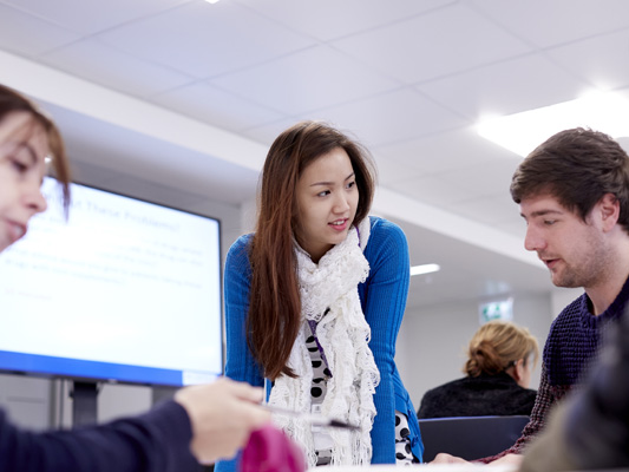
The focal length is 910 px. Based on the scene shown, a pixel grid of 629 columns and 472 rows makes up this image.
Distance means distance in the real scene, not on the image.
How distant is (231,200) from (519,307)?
467 centimetres

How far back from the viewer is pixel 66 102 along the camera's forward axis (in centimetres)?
427

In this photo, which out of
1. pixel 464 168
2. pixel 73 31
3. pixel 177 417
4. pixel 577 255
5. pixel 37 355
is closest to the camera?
pixel 177 417

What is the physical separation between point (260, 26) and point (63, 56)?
96 centimetres

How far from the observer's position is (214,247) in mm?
4165

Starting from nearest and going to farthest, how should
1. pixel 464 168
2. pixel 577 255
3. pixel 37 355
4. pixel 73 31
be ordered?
1. pixel 577 255
2. pixel 37 355
3. pixel 73 31
4. pixel 464 168

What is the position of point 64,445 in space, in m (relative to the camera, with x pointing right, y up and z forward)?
(-0.20, -0.17, 0.74)

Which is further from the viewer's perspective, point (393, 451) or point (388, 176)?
point (388, 176)

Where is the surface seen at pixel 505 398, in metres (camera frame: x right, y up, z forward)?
(0.73, -0.62, 3.47)

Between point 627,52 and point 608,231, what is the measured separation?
9.12ft

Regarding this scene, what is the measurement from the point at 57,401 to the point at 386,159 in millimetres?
2478

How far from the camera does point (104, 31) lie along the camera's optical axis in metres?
3.87

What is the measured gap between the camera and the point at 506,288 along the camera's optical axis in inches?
354

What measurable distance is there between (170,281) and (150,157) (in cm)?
125

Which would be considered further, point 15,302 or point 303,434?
point 15,302

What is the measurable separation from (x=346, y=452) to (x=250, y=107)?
319 centimetres

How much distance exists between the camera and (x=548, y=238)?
1688 mm

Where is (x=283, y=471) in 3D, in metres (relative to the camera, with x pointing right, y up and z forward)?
(-0.03, -0.22, 0.84)

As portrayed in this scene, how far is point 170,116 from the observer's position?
479cm

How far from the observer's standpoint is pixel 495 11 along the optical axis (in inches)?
146

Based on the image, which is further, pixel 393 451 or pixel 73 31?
pixel 73 31

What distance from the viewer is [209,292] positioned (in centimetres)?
410

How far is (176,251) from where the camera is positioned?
397 centimetres
